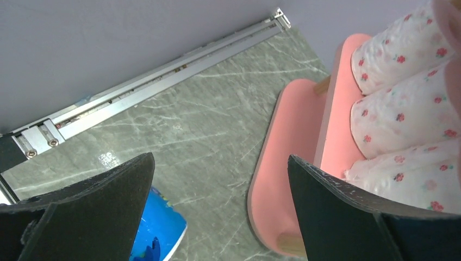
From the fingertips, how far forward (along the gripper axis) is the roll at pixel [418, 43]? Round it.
Close to 21 centimetres.
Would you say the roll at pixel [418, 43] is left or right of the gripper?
The answer is right.
